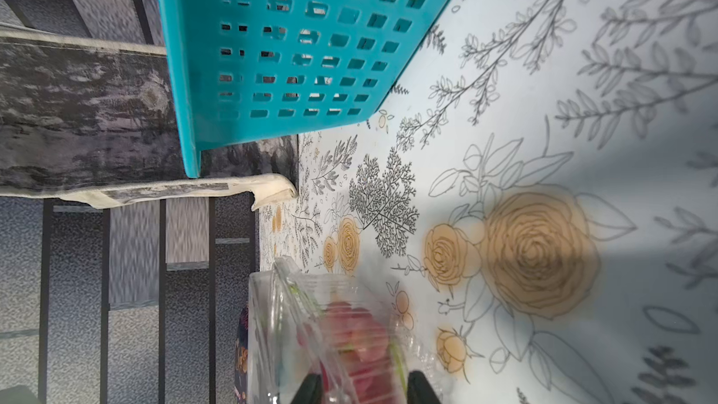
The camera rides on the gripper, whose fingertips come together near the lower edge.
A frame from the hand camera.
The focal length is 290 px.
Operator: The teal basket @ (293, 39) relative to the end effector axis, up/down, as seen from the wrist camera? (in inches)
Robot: Up 3.8 inches.
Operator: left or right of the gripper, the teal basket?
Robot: Left.
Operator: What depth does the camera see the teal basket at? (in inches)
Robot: 4.5 inches.
